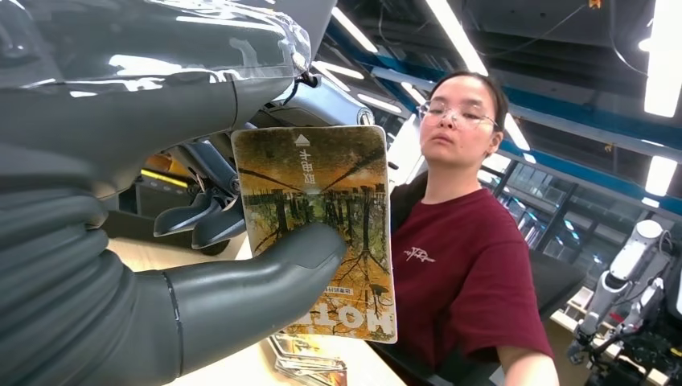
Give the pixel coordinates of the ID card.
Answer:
[354, 209]

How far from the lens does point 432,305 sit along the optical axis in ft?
2.212
